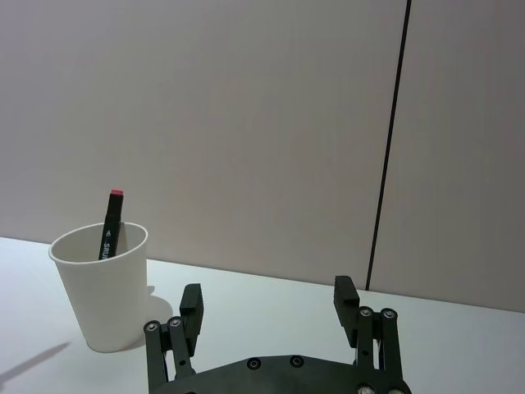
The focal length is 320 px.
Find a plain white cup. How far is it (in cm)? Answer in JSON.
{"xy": [107, 290], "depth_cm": 29.9}
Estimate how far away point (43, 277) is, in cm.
45.5
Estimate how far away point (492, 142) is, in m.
0.331
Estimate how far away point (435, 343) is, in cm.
34.6
